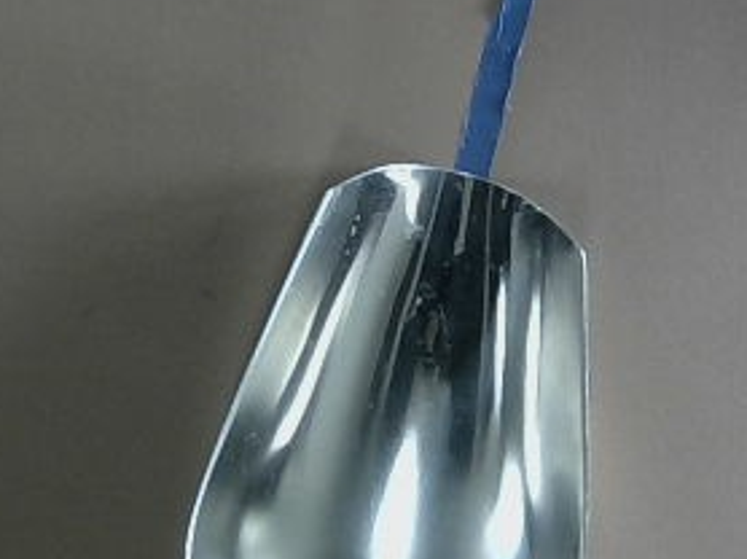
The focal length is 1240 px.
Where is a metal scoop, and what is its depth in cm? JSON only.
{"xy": [385, 552], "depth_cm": 31.6}
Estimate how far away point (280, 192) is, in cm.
34.2
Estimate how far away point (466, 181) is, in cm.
33.7
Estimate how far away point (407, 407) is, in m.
0.321
